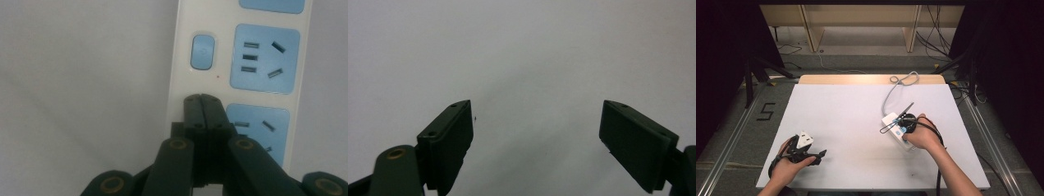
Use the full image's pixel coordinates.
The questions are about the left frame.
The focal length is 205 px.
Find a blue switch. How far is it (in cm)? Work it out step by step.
Position in the image: (202, 52)
Endpoints: (200, 69), (204, 35)
Span in the image = √((204 - 200)² + (69 - 35)²) = 34 px
True span ≈ 1.8 cm
Depth = focal length × true span / span in the image = 205 × 1.8 / 34 = 10.9 cm
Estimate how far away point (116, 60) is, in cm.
13.7
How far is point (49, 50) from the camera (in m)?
0.136
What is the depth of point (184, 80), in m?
0.109
